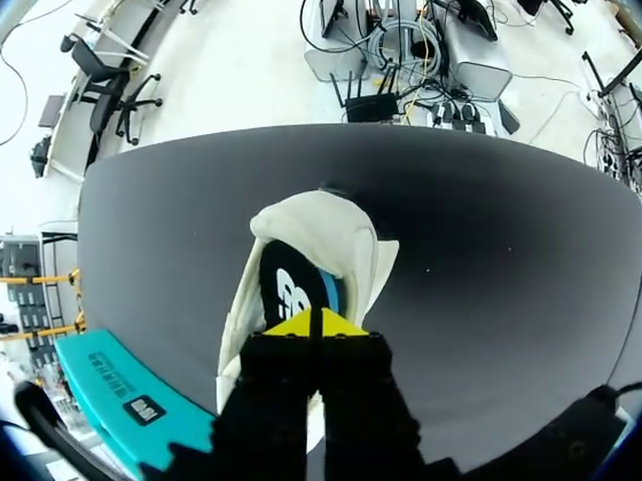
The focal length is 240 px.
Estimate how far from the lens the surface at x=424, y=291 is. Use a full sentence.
Seen from the camera, the surface at x=424, y=291 lies at a depth of 19.2 centimeters.
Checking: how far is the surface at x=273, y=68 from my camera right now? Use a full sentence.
Along the camera's viewing axis, the surface at x=273, y=68 is 108.9 centimeters out.
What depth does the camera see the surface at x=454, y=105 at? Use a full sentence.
The distance between the lens and the surface at x=454, y=105 is 69.3 centimeters.
